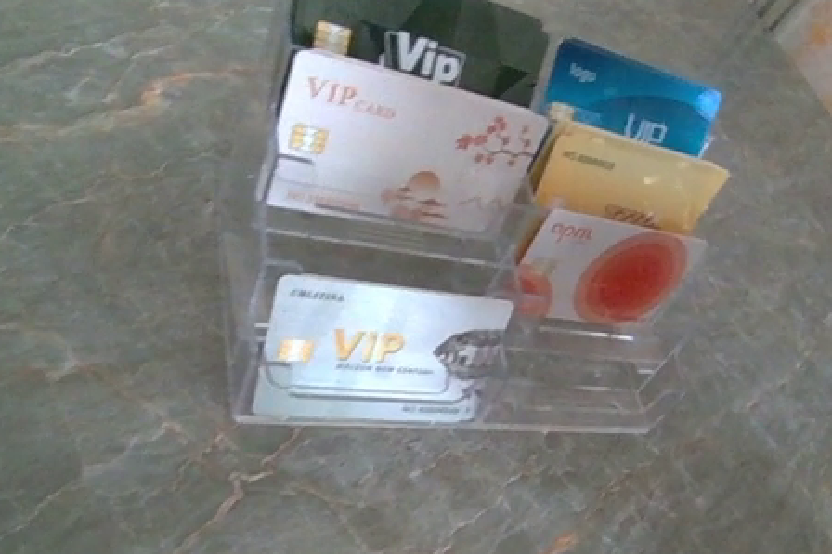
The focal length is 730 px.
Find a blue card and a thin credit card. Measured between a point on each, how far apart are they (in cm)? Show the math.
Blue card: pixel (615, 93), depth ≈ 29.3 cm
Thin credit card: pixel (366, 10), depth ≈ 23.6 cm
Gap across the image ≈ 9.2 cm
Depth gap = 29.3 − 23.6 = 5.7 cm
Distance = √(gap across the image² + depth gap²) = √(9.2² + 5.7²) = 10.8 cm
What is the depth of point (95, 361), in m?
0.244
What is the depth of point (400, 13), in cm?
24.1
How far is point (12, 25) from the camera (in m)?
0.298
